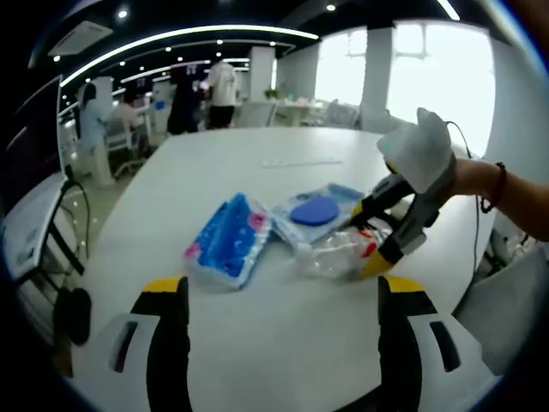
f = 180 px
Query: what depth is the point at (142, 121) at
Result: around 234.8 cm
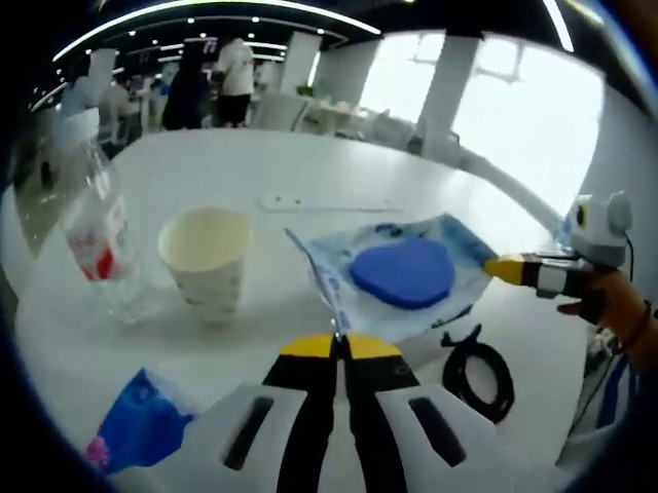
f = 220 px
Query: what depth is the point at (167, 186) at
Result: around 29.7 cm
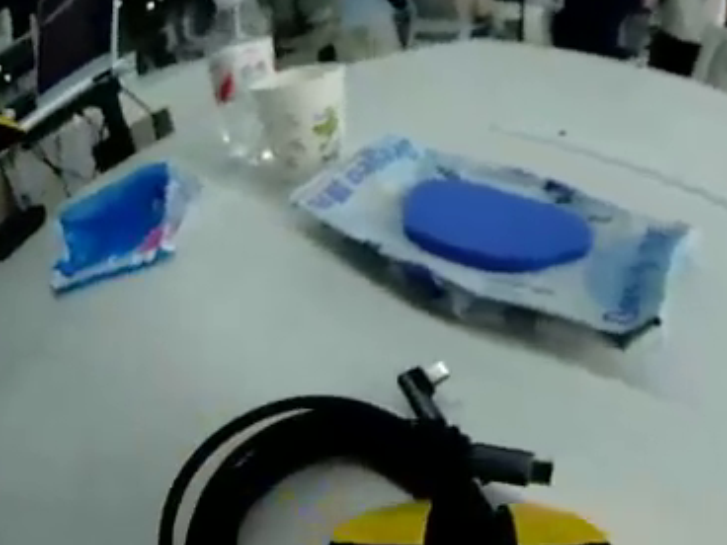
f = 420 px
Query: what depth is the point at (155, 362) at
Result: around 19.1 cm
